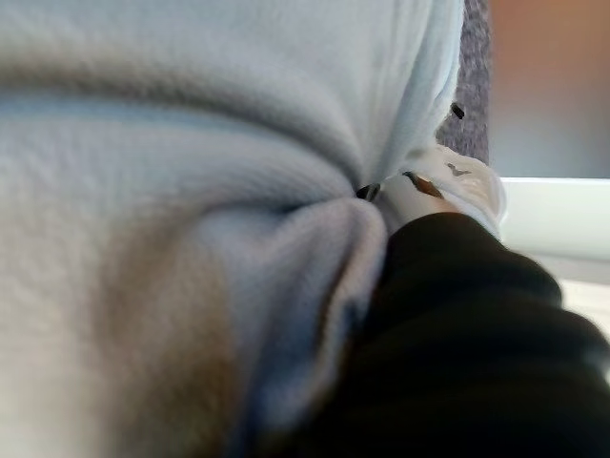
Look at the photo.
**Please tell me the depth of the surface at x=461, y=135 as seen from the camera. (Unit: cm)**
32.6

